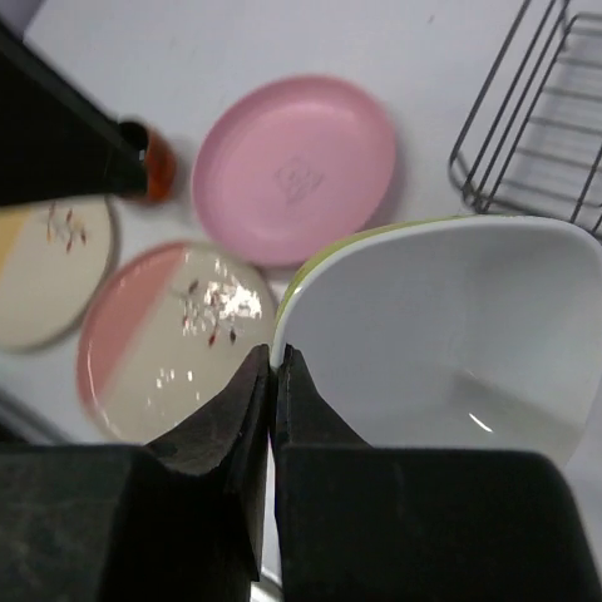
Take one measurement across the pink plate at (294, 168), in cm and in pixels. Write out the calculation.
Actual size ≈ 20.0 cm
Opposite edges: (201, 219), (385, 115)
Size in pixels = √((385 - 201)² + (219 - 115)²) = 211 px
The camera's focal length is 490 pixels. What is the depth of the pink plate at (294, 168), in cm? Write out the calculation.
Distance from the camera = focal length · actual size / size in pixels = 490 · 20.0 / 211 = 46.4 cm
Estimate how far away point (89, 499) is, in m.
0.031
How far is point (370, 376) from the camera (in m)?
0.168
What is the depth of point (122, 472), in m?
0.033
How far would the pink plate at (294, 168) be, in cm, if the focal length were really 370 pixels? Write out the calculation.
Distance from the camera = focal length · actual size / size in pixels = 370 · 20.0 / 211 = 35.1 cm
